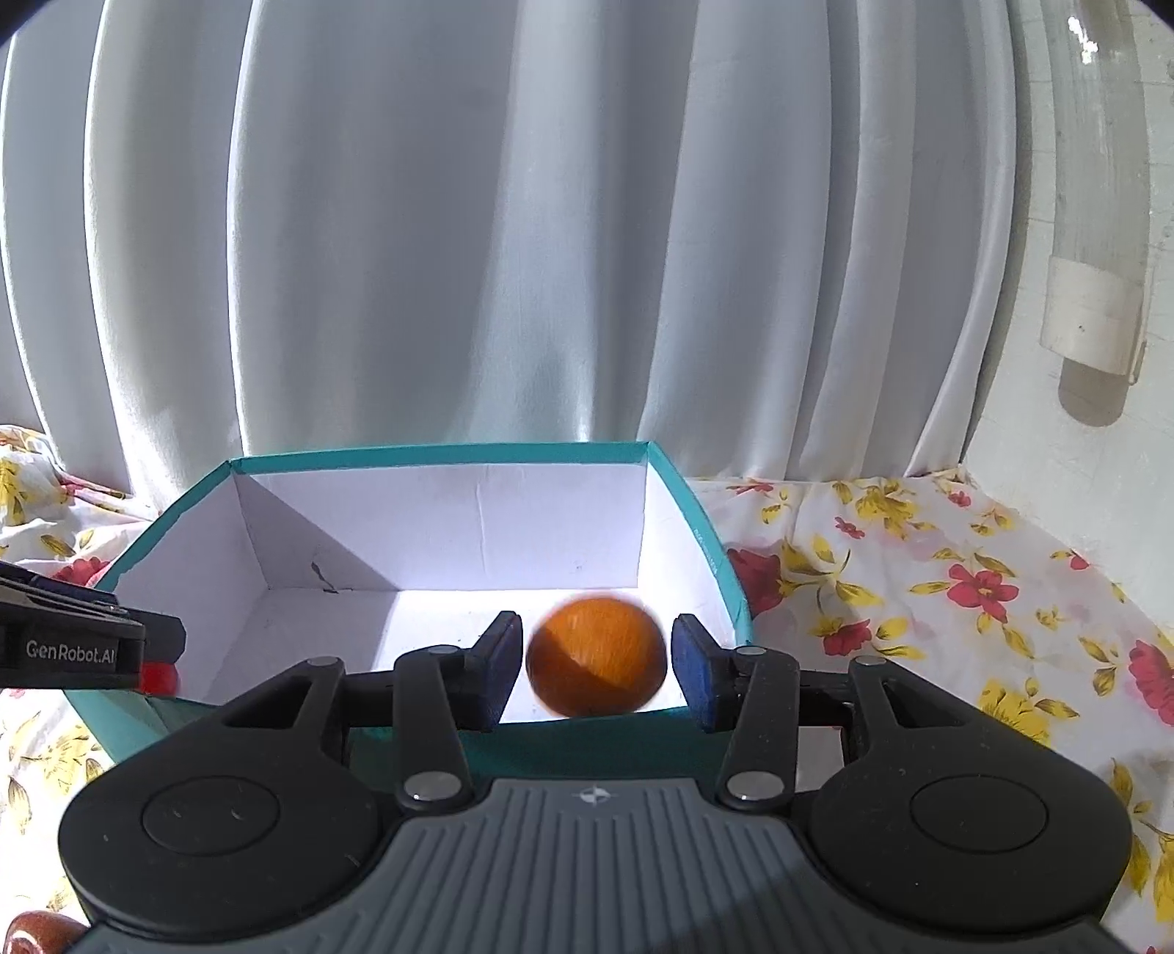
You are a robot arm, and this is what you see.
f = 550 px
Query: Quick one: depth of the orange at [596, 655]?
A) 55.0 cm B) 11.7 cm C) 25.4 cm
Result: B)
Query: In the real world, how wide is the orange at [596, 655]?
A) 0.7 cm B) 1.5 cm C) 7.1 cm D) 3.3 cm
Result: D)
